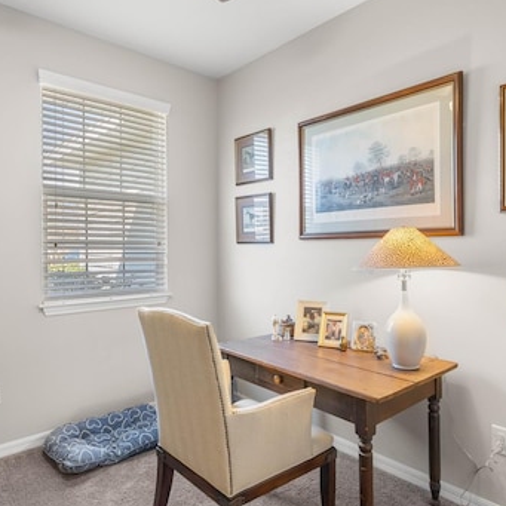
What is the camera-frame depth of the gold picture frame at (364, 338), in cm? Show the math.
Opposite edges: (363, 321), (363, 351)
Actual size across the view ≈ 15.6 cm
Size in the image = 351 - 321 = 30 px
Focal length ≈ 410 px
Distance from the camera = focal length * actual size / size in the image = 410 * 15.6 / 30 = 213.2 cm
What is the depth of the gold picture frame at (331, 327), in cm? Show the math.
Opposite edges: (333, 311), (333, 348)
Actual size across the view ≈ 19.9 cm
Size in the image = 348 - 311 = 37 px
Distance from the camera = focal length * actual size / size in the image = 410 * 19.9 / 37 = 220.5 cm
